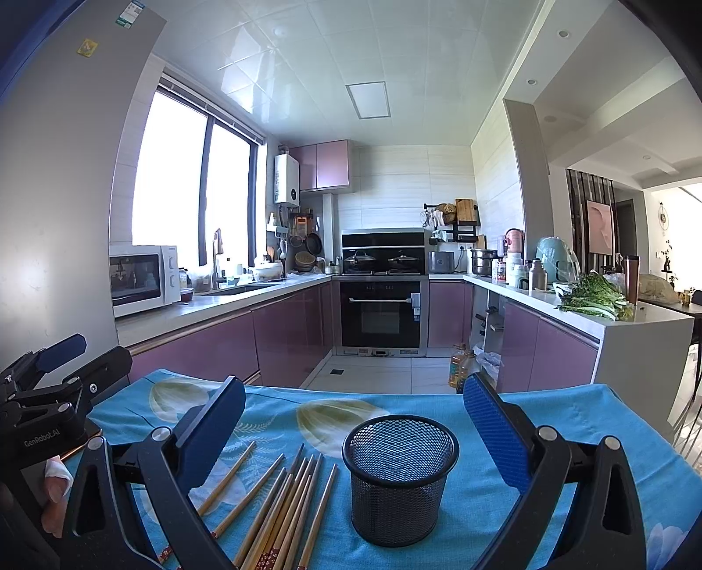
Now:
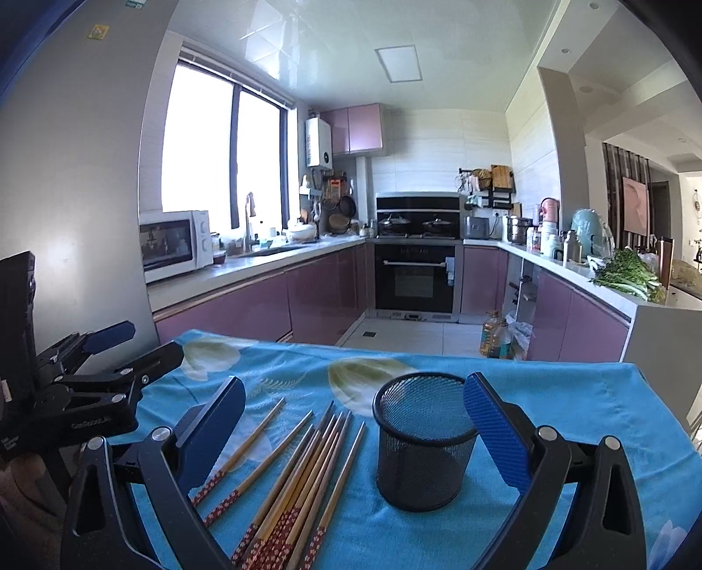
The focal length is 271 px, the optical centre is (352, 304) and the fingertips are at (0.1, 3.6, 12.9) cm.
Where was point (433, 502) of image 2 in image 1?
[410, 537]
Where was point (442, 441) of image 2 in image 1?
[413, 482]
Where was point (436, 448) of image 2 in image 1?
[409, 488]
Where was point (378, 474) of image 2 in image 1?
[353, 514]
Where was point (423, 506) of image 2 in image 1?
[400, 542]
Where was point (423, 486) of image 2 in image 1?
[399, 524]
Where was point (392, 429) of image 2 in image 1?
[363, 473]
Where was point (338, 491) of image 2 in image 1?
[315, 531]
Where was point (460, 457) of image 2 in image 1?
[433, 494]
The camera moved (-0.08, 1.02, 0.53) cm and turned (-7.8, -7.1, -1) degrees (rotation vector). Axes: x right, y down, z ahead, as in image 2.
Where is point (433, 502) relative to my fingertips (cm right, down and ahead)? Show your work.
Same point in image 1: (410, 537)
Lens distortion: too large to triangulate
Estimated depth ≈ 17.1 cm
Right of the camera ≈ 6.7 cm
Down from the camera ≈ 16.4 cm
Offset = (right, down, depth) − fingertips = (6.7, 16.4, 17.1) − (0.1, 3.6, 12.9) = (6.6, 12.8, 4.2) cm
Would closing now pinch that exact spot? no
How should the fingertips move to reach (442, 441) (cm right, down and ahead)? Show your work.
Same point in image 1: (413, 482)
Lens distortion: too large to triangulate
Estimated depth ≈ 14.7 cm
Right of the camera ≈ 5.6 cm
Down from the camera ≈ 8.6 cm
Offset = (right, down, depth) − fingertips = (5.6, 8.6, 14.7) − (0.1, 3.6, 12.9) = (5.5, 5.0, 1.8) cm
Would closing now pinch that exact spot? no
